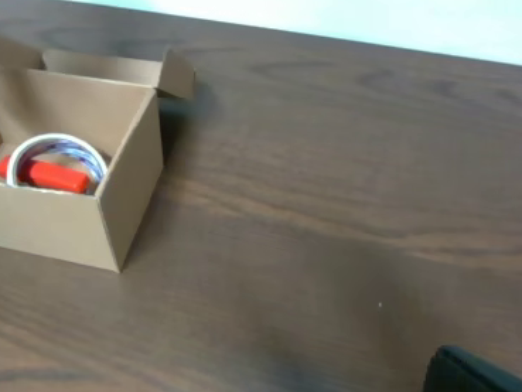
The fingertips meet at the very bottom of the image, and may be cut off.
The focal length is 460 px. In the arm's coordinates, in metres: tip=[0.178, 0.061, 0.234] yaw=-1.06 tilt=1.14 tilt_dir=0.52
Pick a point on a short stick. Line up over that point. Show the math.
Short stick: at (61, 176)
Spot straight below the gripper: below the image
Offset right in the image ≈ -0.138 m
Offset up in the image ≈ 0.265 m
Image right, in the arm's axes = (cos(yaw), sin(yaw)) = (cos(-1.06), sin(-1.06)) = (0.489, -0.872)
Image up, in the arm's axes = (-sin(yaw), cos(yaw)) = (0.872, 0.489)
Move = offset right · image right + offset up · image up = -0.138 · (0.489, -0.872) + 0.265 · (0.872, 0.489) = (0.164, 0.250) m
Target = tip + move = (0.178, 0.061) + (0.164, 0.250) = (0.342, 0.311) m
Distance to move = √(0.164² + 0.250²) = 0.299 m
Lined up before the move (within 0.02 m)? 0.299 ≥ 0.02, so no
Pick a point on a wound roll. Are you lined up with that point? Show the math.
Wound roll: at (51, 145)
Spot straight below the gripper: below the image
Offset right in the image ≈ -0.151 m
Offset up in the image ≈ 0.297 m
Image right, in the arm's axes = (cos(yaw), sin(yaw)) = (cos(-1.06), sin(-1.06)) = (0.489, -0.872)
Image up, in the arm's axes = (-sin(yaw), cos(yaw)) = (0.872, 0.489)
Move = offset right · image right + offset up · image up = -0.151 · (0.489, -0.872) + 0.297 · (0.872, 0.489) = (0.185, 0.277) m
Target = tip + move = (0.178, 0.061) + (0.185, 0.277) = (0.363, 0.338) m
Distance to move = √(0.185² + 0.277²) = 0.333 m
Lined up (within 0.02 m)? 0.333 ≥ 0.02, so no
